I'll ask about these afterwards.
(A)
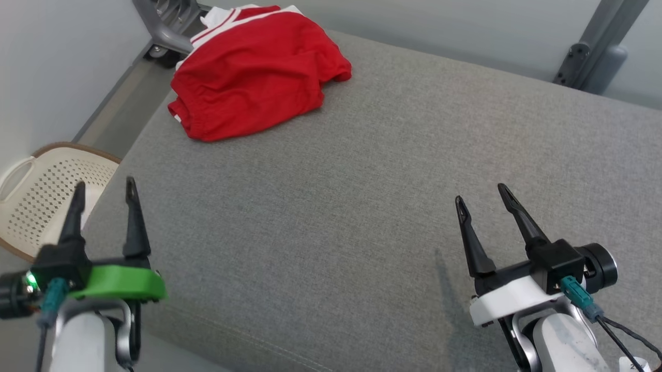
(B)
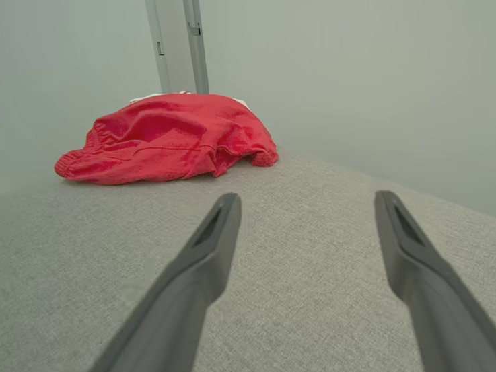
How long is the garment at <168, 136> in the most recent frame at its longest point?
Around 254 mm

